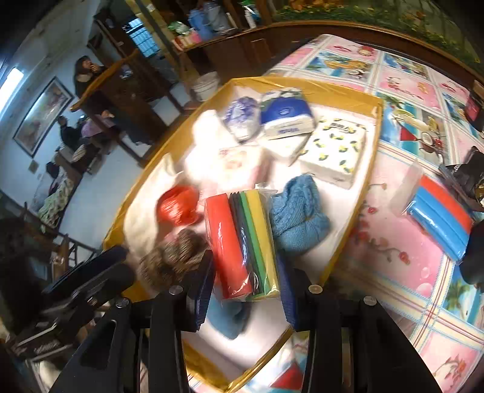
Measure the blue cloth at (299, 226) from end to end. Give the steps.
Physical size ≈ 5.6 cm
Edges: (285, 185), (308, 249)
Size in pixels = √((308 - 285)² + (249 - 185)²) = 68 px
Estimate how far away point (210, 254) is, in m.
0.122
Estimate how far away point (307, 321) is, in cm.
6.7
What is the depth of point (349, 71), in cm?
26.5
